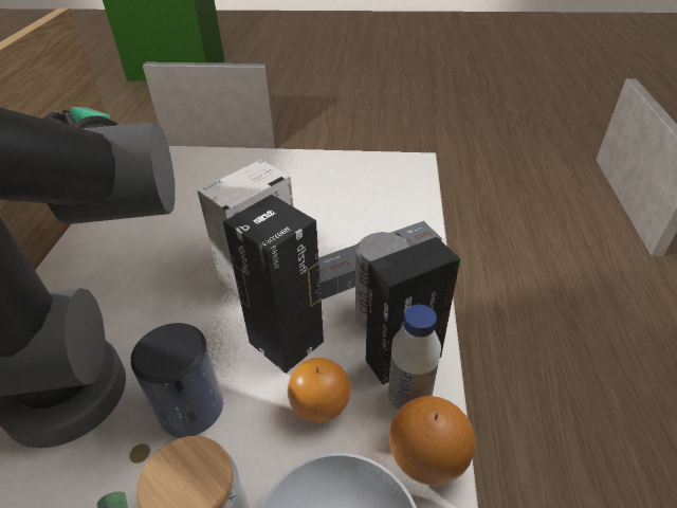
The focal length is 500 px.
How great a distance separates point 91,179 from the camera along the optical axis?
47.9 cm

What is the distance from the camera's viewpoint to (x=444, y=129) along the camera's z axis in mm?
2737

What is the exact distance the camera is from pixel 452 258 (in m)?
0.505

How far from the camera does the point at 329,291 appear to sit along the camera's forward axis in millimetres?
688

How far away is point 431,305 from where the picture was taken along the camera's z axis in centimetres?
53.2

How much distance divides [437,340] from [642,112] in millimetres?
2043

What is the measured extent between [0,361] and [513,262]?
1763mm

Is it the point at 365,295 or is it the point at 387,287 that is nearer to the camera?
the point at 387,287

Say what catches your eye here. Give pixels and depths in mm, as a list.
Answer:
- box [403,289]: 491 mm
- bottle [414,358]: 483 mm
- can [178,379]: 474 mm
- coin [140,453]: 528 mm

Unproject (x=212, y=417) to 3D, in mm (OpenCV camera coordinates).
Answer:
(-138, 178, 542)

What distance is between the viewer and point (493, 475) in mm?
1312

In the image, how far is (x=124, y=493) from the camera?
0.483m

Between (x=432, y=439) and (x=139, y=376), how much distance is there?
28.2cm

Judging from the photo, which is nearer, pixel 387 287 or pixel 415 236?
pixel 387 287

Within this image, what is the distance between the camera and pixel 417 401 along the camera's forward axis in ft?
1.615

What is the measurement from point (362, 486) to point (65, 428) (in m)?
0.314

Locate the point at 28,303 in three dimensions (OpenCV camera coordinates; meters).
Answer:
(-0.284, 0.045, 0.455)

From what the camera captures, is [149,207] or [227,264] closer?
[149,207]
